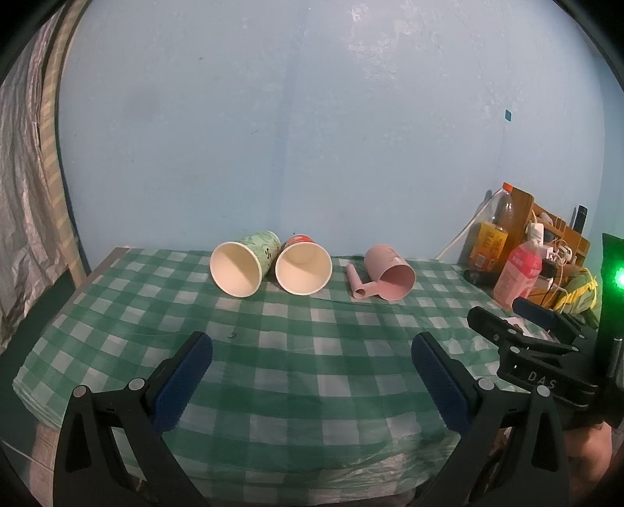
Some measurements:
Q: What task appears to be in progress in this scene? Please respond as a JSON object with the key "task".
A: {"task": "handling cups on a table with grippers"}
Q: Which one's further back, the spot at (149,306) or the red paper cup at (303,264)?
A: The red paper cup at (303,264).
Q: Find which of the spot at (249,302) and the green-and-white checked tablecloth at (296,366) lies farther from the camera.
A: The spot at (249,302).
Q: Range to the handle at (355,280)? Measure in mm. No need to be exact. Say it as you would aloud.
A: Four hundred eighteen millimetres.
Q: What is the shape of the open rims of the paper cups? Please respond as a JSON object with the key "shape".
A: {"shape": "round"}
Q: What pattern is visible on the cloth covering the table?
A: Green and white checks
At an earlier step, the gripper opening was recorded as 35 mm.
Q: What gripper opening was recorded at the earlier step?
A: The recorded gripper opening was 35 mm.
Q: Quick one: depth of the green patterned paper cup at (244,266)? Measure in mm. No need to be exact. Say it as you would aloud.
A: Three hundred eighty-eight millimetres.
